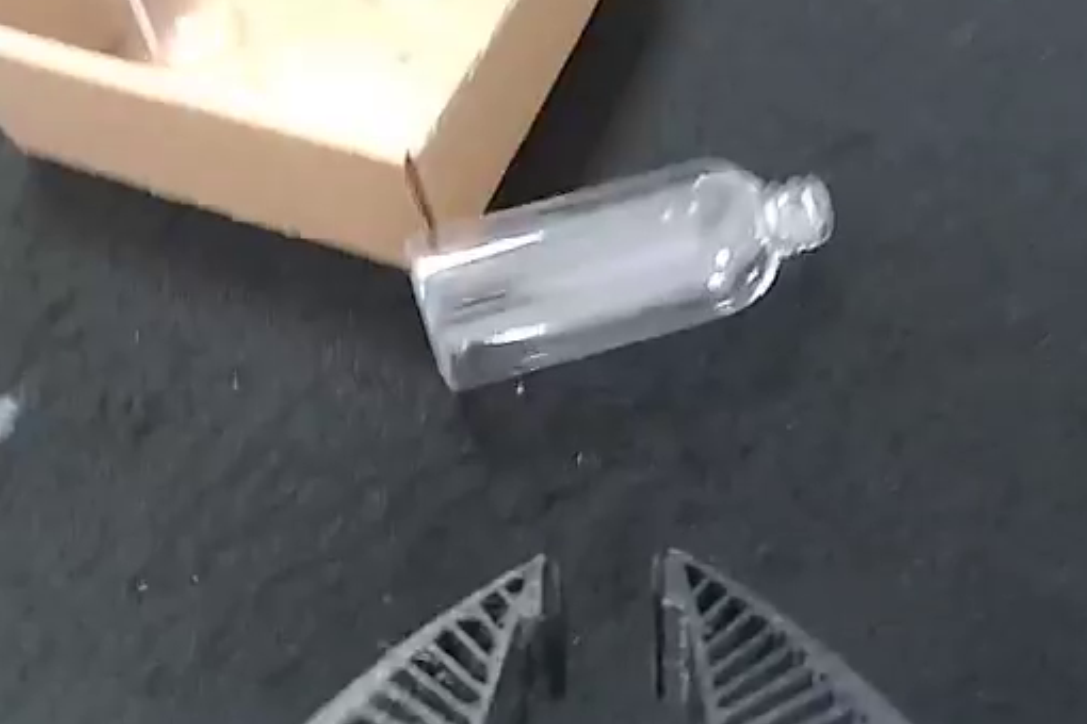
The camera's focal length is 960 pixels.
Prompt: Give me the width of the uncapped bottle, please. (in cm)
Response: About 4.3 cm

Prompt: Please tell me how long the uncapped bottle is. (in cm)
Response: About 11.6 cm

Prompt: How far is the uncapped bottle from me, looking through this camera? (in cm)
Response: About 24.7 cm

